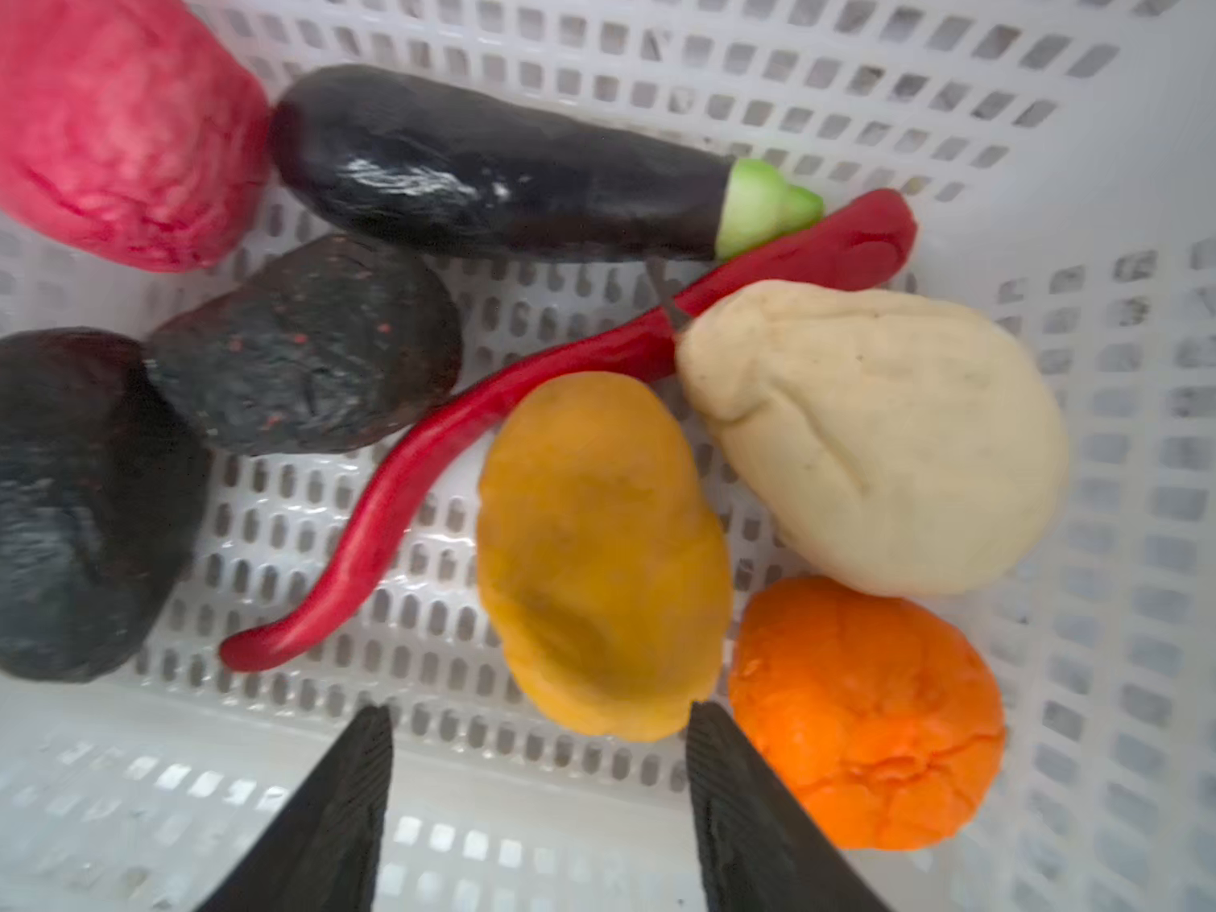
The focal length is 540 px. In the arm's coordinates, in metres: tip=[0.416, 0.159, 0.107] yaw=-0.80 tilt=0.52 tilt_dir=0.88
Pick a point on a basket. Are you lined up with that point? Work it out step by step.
Basket: pixel (1081, 98)
Where the gripper would land: (542, 675)
Gap right in the picture ≈ 0.125 m
Gap up in the picture ≈ 0.123 m
Picture right, in the arm's axes = (cos(yaw), sin(yaw)) = (cos(-0.80), sin(-0.80)) = (0.697, -0.717)
Picture up, in the arm's axes = (-sin(yaw), cos(yaw)) = (0.717, 0.697)
Move = gap right * picture right + gap up * picture up = 0.125 * (0.697, -0.717) + 0.123 * (0.717, 0.697) = (0.175, -0.004) m
Goal = tip + move = (0.416, 0.159) + (0.175, -0.004) = (0.591, 0.155) m
Distance to move = sqrt(0.175^2 + (-0.004)^2) = 0.175 m
Lined up (within 0.02 m)? 0.175 >= 0.02, so no
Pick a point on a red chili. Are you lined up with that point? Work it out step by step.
Red chili: pixel (850, 253)
Where the gripper would land: (542, 675)
Gap right in the picture ≈ 0.086 m
Gap up in the picture ≈ 0.099 m
Picture right, in the arm's axes = (cos(yaw), sin(yaw)) = (cos(-0.80), sin(-0.80)) = (0.697, -0.717)
Picture up, in the arm's axes = (-sin(yaw), cos(yaw)) = (0.717, 0.697)
Move = gap right * picture right + gap up * picture up = 0.086 * (0.697, -0.717) + 0.099 * (0.717, 0.697) = (0.131, 0.007) m
Goal = tip + move = (0.416, 0.159) + (0.131, 0.007) = (0.547, 0.166) m
Distance to move = sqrt(0.131^2 + 0.007^2) = 0.131 m
Lined up (within 0.02 m)? 0.131 >= 0.02, so no
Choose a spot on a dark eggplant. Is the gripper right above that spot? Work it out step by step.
Dark eggplant: pixel (436, 169)
Where the gripper would land: (542, 675)
Gap right in the picture ≈ -0.028 m
Gap up in the picture ≈ 0.113 m
Picture right, in the arm's axes = (cos(yaw), sin(yaw)) = (cos(-0.80), sin(-0.80)) = (0.697, -0.717)
Picture up, in the arm's axes = (-sin(yaw), cos(yaw)) = (0.717, 0.697)
Move = gap right * picture right + gap up * picture up = -0.028 * (0.697, -0.717) + 0.113 * (0.717, 0.697) = (0.062, 0.099) m
Goal = tip + move = (0.416, 0.159) + (0.062, 0.099) = (0.478, 0.258) m
Distance to move = sqrt(0.062^2 + 0.099^2) = 0.117 m
Lined up (within 0.02 m)? 0.117 >= 0.02, so no
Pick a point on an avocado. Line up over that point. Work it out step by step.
Avocado: pixel (55, 467)
Where the gripper would land: (542, 675)
Gap right in the picture ≈ -0.115 m
Gap up in the picture ≈ 0.042 m
Picture right, in the arm's axes = (cos(yaw), sin(yaw)) = (cos(-0.80), sin(-0.80)) = (0.697, -0.717)
Picture up, in the arm's axes = (-sin(yaw), cos(yaw)) = (0.717, 0.697)
Move = gap right * picture right + gap up * picture up = -0.115 * (0.697, -0.717) + 0.042 * (0.717, 0.697) = (-0.050, 0.112) m
Goal = tip + move = (0.416, 0.159) + (-0.050, 0.112) = (0.366, 0.271) m
Distance to move = sqrt((-0.050)^2 + 0.112^2) = 0.123 m
Lined up before moving (within 0.02 m)? 0.123 >= 0.02, so no
